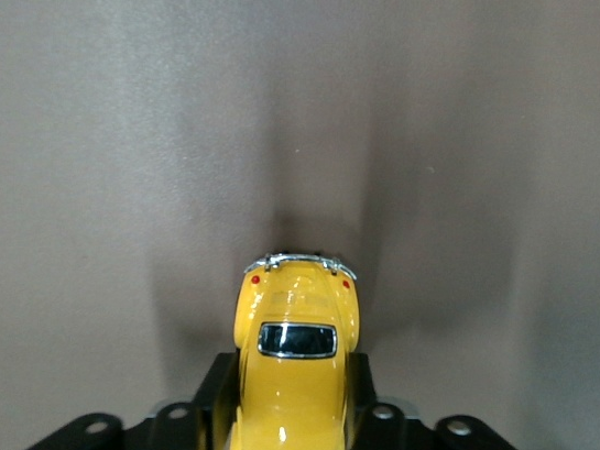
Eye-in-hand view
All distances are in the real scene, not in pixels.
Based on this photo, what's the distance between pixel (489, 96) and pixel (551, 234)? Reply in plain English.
distance from pixel (489, 96) to pixel (551, 234) is roughly 6.1cm
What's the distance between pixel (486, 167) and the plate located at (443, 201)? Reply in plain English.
This image doesn't seem to have a plate in it.
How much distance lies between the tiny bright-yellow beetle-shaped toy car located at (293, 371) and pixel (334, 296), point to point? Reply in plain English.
As the crow flies, the tiny bright-yellow beetle-shaped toy car located at (293, 371) to pixel (334, 296) is 2.8cm.
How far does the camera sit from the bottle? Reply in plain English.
I can't find the bottle in this picture.
